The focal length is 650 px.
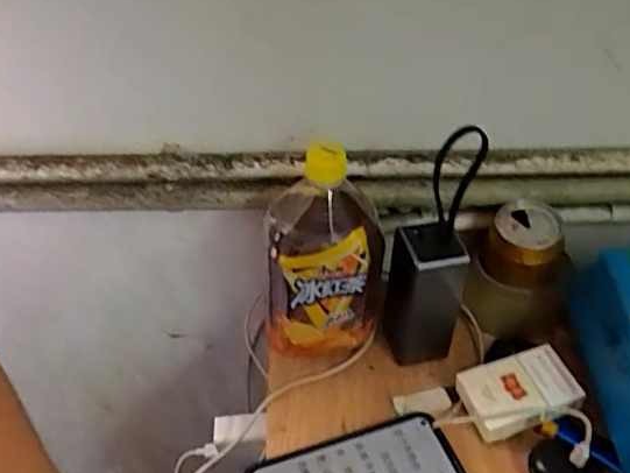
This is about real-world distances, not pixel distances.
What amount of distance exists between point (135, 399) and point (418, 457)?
0.477m

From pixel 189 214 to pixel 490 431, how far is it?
1.079ft

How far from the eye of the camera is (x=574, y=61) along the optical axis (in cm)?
56.0

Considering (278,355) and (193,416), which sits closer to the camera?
(278,355)

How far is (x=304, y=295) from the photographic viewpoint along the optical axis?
530 millimetres

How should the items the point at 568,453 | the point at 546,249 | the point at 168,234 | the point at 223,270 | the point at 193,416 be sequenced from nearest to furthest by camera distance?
the point at 568,453, the point at 546,249, the point at 168,234, the point at 223,270, the point at 193,416

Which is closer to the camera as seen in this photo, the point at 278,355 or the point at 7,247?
the point at 278,355

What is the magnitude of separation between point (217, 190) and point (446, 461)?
296 millimetres

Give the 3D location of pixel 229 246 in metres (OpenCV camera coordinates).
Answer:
(-0.093, 0.011, 0.714)

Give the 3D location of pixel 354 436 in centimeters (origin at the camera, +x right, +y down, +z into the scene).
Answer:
(3.2, 16.1, 52.2)

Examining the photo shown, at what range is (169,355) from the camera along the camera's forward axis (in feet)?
2.570

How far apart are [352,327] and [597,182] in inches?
10.34

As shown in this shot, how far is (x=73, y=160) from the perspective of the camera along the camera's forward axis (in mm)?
558

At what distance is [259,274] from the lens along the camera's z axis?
773mm

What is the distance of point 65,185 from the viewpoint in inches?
22.42

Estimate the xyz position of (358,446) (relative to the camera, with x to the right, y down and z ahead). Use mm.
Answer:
(34, 168, 516)

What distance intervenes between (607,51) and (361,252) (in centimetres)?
26.3

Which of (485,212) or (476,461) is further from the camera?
(485,212)

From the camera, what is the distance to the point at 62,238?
0.641 metres

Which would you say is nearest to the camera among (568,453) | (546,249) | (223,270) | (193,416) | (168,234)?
(568,453)

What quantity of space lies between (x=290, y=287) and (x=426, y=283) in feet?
0.380

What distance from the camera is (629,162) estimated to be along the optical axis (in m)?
0.582

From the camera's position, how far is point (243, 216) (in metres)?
0.709
